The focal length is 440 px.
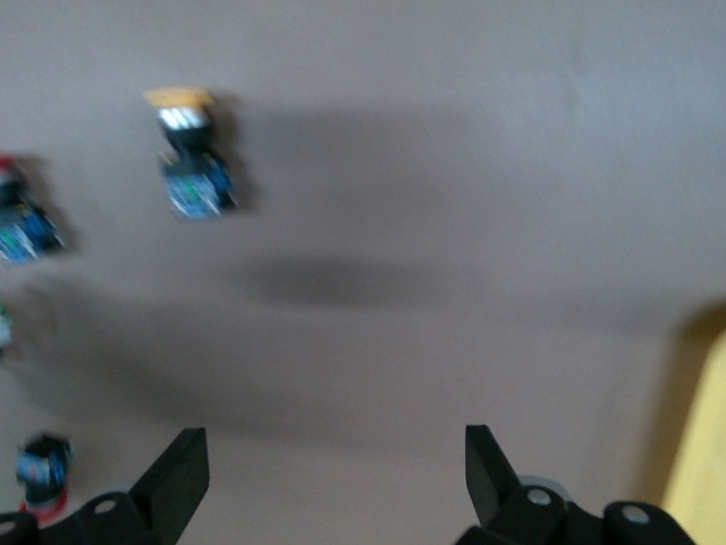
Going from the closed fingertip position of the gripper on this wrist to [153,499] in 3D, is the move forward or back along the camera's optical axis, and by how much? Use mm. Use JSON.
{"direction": "back", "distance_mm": 51}

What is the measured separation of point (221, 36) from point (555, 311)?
0.283 metres

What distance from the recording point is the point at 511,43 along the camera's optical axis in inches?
9.86

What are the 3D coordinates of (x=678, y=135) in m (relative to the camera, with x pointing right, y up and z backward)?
(0.180, 0.080, -0.249)

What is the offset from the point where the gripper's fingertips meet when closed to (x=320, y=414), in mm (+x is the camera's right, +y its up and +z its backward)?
(-26, -55, -195)

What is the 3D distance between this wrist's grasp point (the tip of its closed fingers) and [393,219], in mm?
167

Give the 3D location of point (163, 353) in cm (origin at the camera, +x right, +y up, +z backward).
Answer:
(-17.1, -6.7, -36.9)

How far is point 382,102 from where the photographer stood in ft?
0.898

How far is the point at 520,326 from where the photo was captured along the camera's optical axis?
30.4cm

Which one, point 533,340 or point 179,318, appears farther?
point 179,318

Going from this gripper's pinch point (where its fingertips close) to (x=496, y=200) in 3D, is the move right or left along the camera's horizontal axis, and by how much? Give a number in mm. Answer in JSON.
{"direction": "right", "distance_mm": 94}

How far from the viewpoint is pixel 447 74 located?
26.2cm

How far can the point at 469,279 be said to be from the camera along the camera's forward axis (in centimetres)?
30.0

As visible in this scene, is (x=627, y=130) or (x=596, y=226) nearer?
(x=627, y=130)

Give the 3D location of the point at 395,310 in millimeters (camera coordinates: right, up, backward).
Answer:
(21, -26, -318)

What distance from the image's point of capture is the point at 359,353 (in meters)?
0.335

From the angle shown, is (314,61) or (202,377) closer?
(314,61)

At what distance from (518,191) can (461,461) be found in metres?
0.215

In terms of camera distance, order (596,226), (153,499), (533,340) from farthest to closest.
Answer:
1. (533,340)
2. (596,226)
3. (153,499)

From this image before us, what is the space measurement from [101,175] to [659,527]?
0.373 meters

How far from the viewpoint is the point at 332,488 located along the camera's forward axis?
38.2 centimetres

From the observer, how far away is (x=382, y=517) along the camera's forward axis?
382mm

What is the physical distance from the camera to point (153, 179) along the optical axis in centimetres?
32.0

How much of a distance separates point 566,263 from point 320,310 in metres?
0.174

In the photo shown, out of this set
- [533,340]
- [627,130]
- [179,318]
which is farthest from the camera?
[179,318]

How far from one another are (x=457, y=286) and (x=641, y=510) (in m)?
0.213

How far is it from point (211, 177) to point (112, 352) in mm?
201
